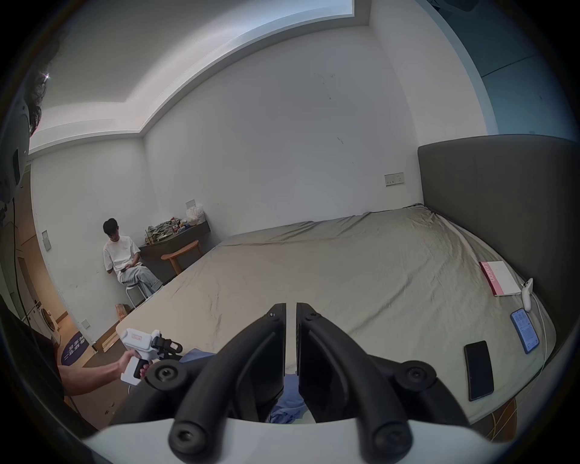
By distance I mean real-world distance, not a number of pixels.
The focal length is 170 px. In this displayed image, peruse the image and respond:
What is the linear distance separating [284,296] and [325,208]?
1.004 metres

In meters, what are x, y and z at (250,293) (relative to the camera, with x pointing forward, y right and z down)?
(0.739, -0.180, 0.275)

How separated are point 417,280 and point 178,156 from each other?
2455 mm

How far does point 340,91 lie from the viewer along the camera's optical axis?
1078mm

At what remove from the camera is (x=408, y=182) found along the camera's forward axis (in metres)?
1.200

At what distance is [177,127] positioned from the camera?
1.566 metres

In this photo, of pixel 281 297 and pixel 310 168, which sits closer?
pixel 281 297

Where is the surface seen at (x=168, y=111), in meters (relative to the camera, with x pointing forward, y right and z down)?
(1.503, -1.609, -1.601)

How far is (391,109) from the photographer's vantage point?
102.3 cm

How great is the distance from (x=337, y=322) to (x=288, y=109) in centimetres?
156.1

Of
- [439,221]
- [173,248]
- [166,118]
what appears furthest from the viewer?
[166,118]

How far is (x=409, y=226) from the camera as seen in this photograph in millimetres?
925

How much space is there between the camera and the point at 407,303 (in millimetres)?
435

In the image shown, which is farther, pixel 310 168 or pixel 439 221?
pixel 310 168

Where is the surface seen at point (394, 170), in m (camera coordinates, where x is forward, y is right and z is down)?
(1.205, 0.867, -0.521)

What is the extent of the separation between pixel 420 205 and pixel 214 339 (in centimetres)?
168.4

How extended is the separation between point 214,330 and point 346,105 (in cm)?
170.5

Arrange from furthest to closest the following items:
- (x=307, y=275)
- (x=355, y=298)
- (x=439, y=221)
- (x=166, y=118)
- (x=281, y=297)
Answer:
(x=166, y=118), (x=439, y=221), (x=307, y=275), (x=281, y=297), (x=355, y=298)

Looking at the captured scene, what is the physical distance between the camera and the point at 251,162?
151.1 cm

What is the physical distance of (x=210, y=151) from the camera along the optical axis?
5.157 feet

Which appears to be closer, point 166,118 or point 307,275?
point 307,275

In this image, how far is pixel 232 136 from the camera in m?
1.461

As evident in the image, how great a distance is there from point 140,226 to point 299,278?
2.357 meters
